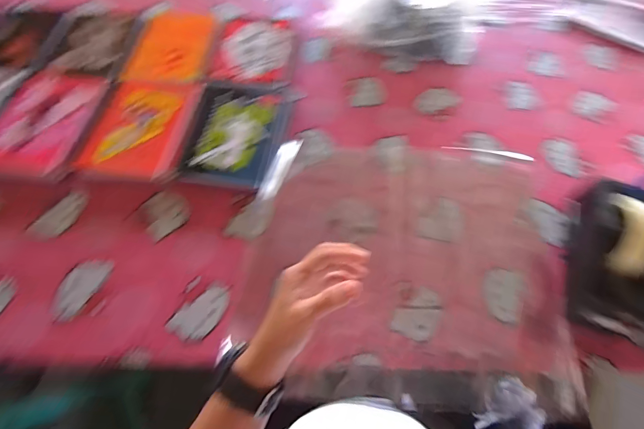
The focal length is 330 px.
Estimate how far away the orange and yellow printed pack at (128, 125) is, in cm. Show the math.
Opposite edges: (72, 167), (199, 84)
True span ~ 28.0 cm
Apparent span = sqrt((199 - 72)**2 + (167 - 84)**2) = 152 px
Distance = focal length * true span / apparent span = 330 * 28.0 / 152 = 60.8 cm
